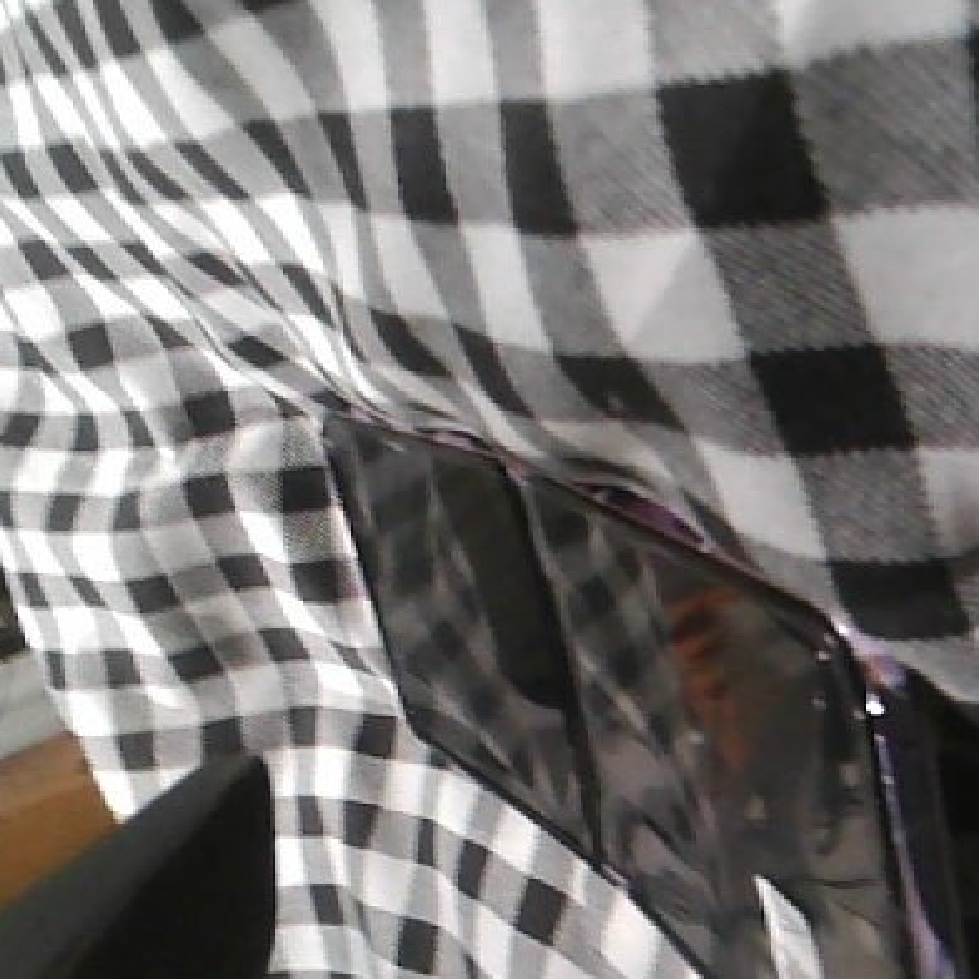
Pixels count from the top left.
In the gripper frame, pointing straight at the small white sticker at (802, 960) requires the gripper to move down.
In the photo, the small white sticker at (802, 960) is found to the right of the gripper.
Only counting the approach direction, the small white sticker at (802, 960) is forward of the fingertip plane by 2.0 cm.
